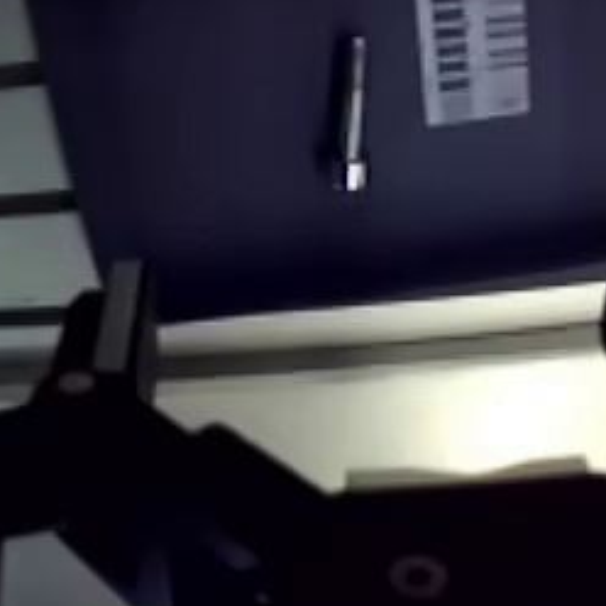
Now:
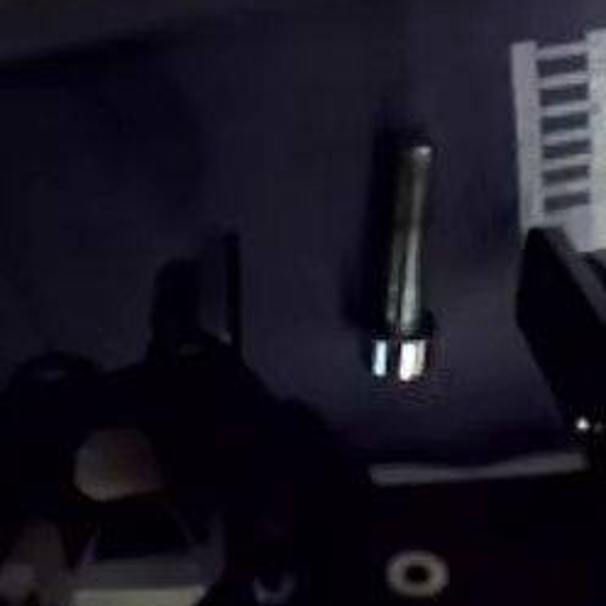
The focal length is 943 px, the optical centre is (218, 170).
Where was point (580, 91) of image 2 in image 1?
[458, 13]
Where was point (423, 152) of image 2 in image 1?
[361, 41]
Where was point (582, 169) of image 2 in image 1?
[463, 64]
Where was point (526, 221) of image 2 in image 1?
[428, 96]
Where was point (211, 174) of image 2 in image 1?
[238, 55]
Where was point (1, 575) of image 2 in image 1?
on the gripper
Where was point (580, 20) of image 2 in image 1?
out of view
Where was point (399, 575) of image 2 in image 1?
on the gripper
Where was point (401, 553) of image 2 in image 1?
on the gripper
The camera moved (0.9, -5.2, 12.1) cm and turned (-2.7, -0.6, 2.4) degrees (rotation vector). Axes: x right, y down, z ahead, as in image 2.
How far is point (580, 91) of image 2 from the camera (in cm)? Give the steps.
Match in image 1: (458, 13)
Lens distortion: too large to triangulate
Estimated depth ~ 17.0 cm
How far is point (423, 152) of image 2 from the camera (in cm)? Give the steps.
Match in image 1: (361, 41)
Lens distortion: small
Corrected for the turn = (361, 41) rotated by (2.7, 0.6, -2.4) degrees = (366, -11)
Shift in y = -11 - 152 = -163 px
Pixels from centre = -11 - 170 = -181 px
Depth = (focal length * move down - pixels from centre * move ahead) / shift = (943 * (-5.2) - (-181) * 12.1) / (-163) = (-4903.6 - (-2190.1)) / (-163) = -2713.5 / (-163) = 16.6 cm
